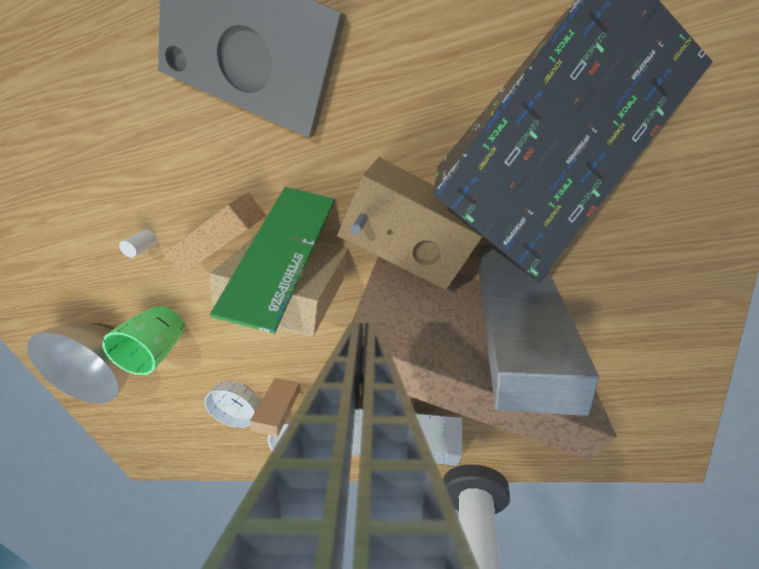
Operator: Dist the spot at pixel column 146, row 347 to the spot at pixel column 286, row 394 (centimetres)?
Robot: 15.9 centimeters
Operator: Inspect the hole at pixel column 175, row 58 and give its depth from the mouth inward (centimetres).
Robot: 0.9 centimeters
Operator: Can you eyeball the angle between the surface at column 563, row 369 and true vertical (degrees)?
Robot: 2 deg
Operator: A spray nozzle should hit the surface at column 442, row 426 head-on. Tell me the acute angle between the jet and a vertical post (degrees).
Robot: 59 deg
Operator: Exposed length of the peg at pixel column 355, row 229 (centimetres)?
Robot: 2.4 centimeters
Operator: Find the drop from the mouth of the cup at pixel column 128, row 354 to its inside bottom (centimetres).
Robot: 5.7 centimeters
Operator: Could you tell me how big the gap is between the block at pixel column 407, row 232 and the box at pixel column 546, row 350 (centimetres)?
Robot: 2.0 centimeters
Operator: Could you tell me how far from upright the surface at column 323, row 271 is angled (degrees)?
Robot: 0 deg
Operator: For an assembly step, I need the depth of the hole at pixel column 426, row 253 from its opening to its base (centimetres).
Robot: 0.9 centimeters
